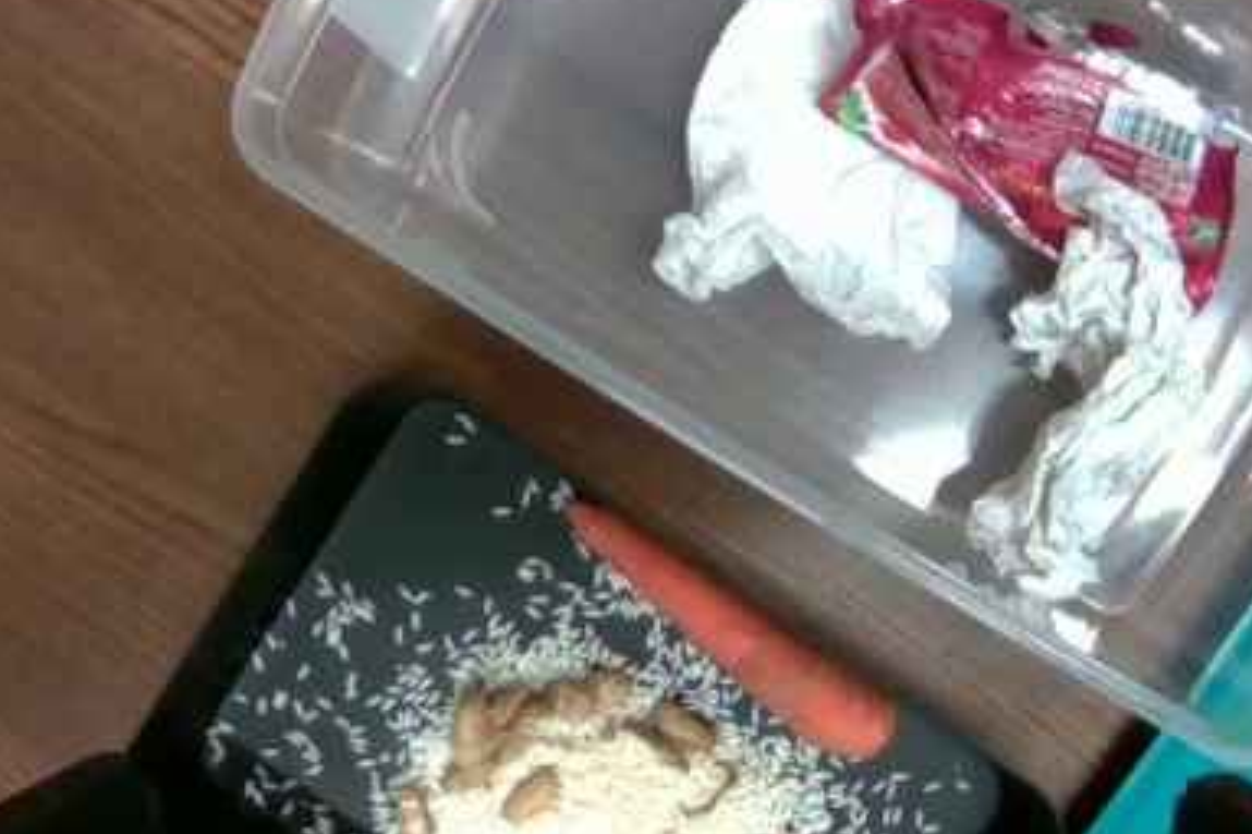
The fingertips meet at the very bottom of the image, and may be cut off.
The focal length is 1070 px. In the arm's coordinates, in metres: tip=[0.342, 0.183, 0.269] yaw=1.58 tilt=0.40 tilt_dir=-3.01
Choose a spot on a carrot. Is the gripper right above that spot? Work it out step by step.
Carrot: pixel (818, 698)
Spot straight below the gripper: (706, 492)
Gap right in the image ≈ 0.038 m
Gap up in the image ≈ -0.063 m
Image right, in the arm's axes = (cos(yaw), sin(yaw)) = (cos(1.58), sin(1.58)) = (-0.009, 1.000)
Image up, in the arm's axes = (-sin(yaw), cos(yaw)) = (-1.000, -0.009)
Move = gap right × image right + gap up × image up = 0.038 × (-0.009, 1.000) + (-0.063) × (-1.000, -0.009) = (0.063, 0.039) m
Goal = tip + move = (0.342, 0.183) + (0.063, 0.039) = (0.405, 0.222) m
Length of the move = √(0.063² + 0.039²) = 0.074 m
Lined up (within 0.02 m)? 0.074 ≥ 0.02, so no
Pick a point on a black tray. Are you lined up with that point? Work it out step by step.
Black tray: pixel (420, 488)
Spot straight below the gripper: (706, 492)
Gap right in the image ≈ -0.100 m
Gap up in the image ≈ 0.000 m
Image right, in the arm's axes = (cos(yaw), sin(yaw)) = (cos(1.58), sin(1.58)) = (-0.009, 1.000)
Image up, in the arm's axes = (-sin(yaw), cos(yaw)) = (-1.000, -0.009)
Move = gap right × image right + gap up × image up = -0.100 × (-0.009, 1.000) + 0.000 × (-1.000, -0.009) = (0.001, -0.100) m
Goal = tip + move = (0.342, 0.183) + (0.001, -0.100) = (0.343, 0.083) m
Length of the move = √(0.001² + (-0.100)²) = 0.100 m
Lined up (within 0.02 m)? 0.100 ≥ 0.02, so no
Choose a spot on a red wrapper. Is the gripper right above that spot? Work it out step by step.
Red wrapper: pixel (985, 96)
Spot straight below the gripper: (706, 492)
Gap right in the image ≈ 0.081 m
Gap up in the image ≈ 0.122 m
Image right, in the arm's axes = (cos(yaw), sin(yaw)) = (cos(1.58), sin(1.58)) = (-0.009, 1.000)
Image up, in the arm's axes = (-sin(yaw), cos(yaw)) = (-1.000, -0.009)
Move = gap right × image right + gap up × image up = 0.081 × (-0.009, 1.000) + 0.122 × (-1.000, -0.009) = (-0.123, 0.080) m
Goal = tip + move = (0.342, 0.183) + (-0.123, 0.080) = (0.219, 0.263) m
Length of the move = √((-0.123)² + 0.080²) = 0.147 m
Lined up (within 0.02 m)? 0.147 ≥ 0.02, so no
